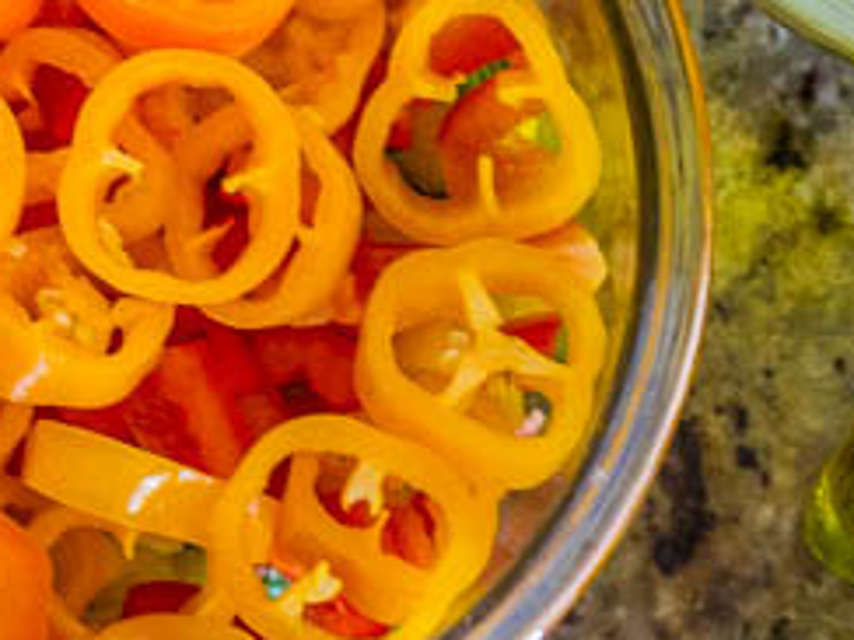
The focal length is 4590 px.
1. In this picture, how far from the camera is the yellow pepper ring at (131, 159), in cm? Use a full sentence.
The yellow pepper ring at (131, 159) has a depth from the camera of 63.8 cm.
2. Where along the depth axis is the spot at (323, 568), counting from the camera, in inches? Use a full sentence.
The spot at (323, 568) lies at roughly 25.3 in from the camera.
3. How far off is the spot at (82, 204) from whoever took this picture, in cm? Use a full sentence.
The spot at (82, 204) has a depth from the camera of 63.2 cm.
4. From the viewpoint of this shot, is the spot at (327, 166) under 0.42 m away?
no
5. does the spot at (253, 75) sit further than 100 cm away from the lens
no
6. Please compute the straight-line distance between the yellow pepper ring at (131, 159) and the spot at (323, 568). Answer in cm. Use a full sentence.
Measured point to point, the yellow pepper ring at (131, 159) and the spot at (323, 568) are 6.3 cm apart.
